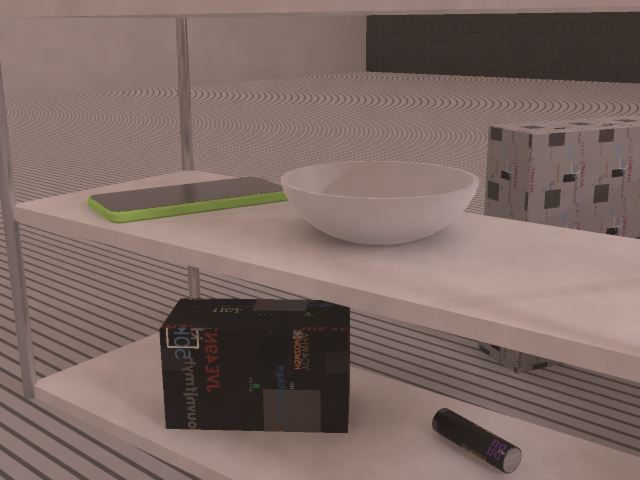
- viewer distance to the battery near (x=477, y=440): 51.0 cm
- the surface at (x=540, y=113) distance to camera: 254.5 cm
- measured depth of the surface at (x=603, y=238): 48.8 cm
- viewer distance to the surface at (x=607, y=268): 42.9 cm
- 3D dist the bowl near (x=379, y=212) to the battery near (x=477, y=440): 17.7 cm
- farther of the surface at (x=357, y=433) and the bowl near (x=379, y=212): The surface at (x=357, y=433)
